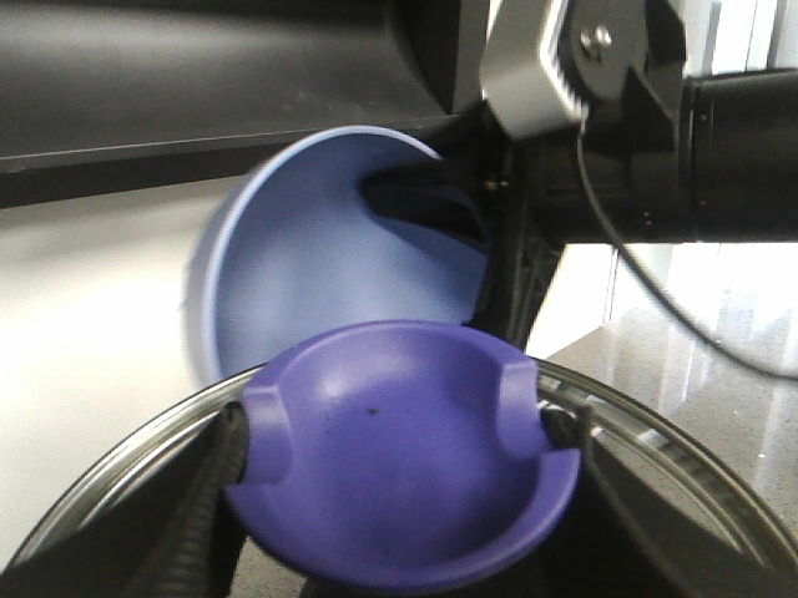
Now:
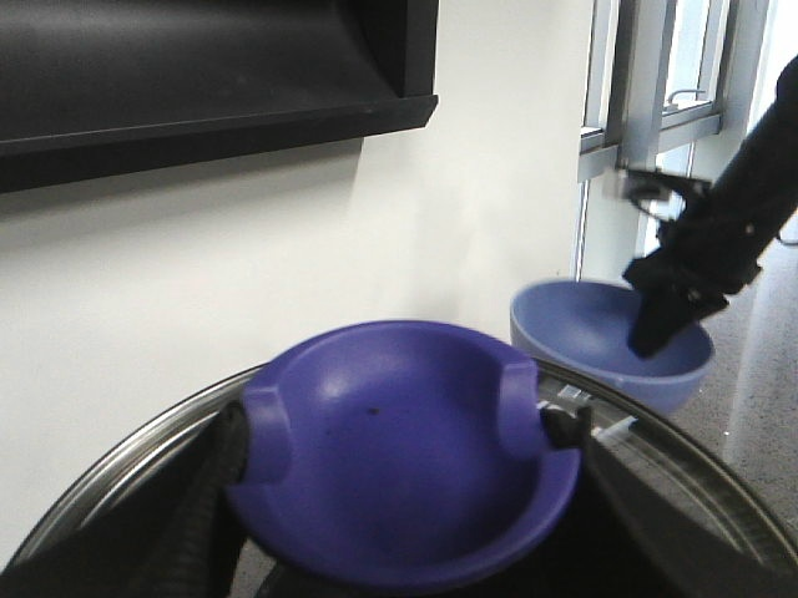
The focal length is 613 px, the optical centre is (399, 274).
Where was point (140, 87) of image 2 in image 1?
[209, 101]
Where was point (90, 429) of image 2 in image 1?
[144, 419]
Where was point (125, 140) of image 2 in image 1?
[195, 149]
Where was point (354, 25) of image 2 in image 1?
[407, 43]
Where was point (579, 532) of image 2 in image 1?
on the gripper
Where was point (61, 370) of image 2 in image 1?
[122, 362]
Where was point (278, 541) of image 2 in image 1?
on the gripper
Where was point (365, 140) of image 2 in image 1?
hidden
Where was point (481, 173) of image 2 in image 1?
hidden
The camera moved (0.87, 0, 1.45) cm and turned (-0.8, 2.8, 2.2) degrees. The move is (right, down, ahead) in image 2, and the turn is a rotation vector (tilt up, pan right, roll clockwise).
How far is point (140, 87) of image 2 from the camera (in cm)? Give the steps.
Same point in image 1: (209, 101)
Lens distortion: small
With the camera's turn undone = (209, 101) rotated by (0.8, -2.8, -2.2) degrees = (168, 97)
Parallax in x = 168 - 140 = 28 px
Pixels from centre = 168 - 399 = -231 px
Depth = (focal length * move right - pixels from centre * move ahead) / parallax = (613 * 0.87 - (-231) * 1.45) / 28 = (533.31 - (-334.95)) / 28 = 868.26 / 28 = 31.0 cm
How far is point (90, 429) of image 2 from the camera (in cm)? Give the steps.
Same point in image 1: (144, 419)
Lens distortion: small
With the camera's turn undone = (144, 419) rotated by (0.8, -2.8, -2.2) degrees = (115, 423)
Parallax in x = 115 - 90 = 25 px
Pixels from centre = 115 - 399 = -284 px
Depth = (focal length * move right - pixels from centre * move ahead) / parallax = (613 * 0.87 - (-284) * 1.45) / 25 = (533.31 - (-411.8)) / 25 = 945.11 / 25 = 37.8 cm
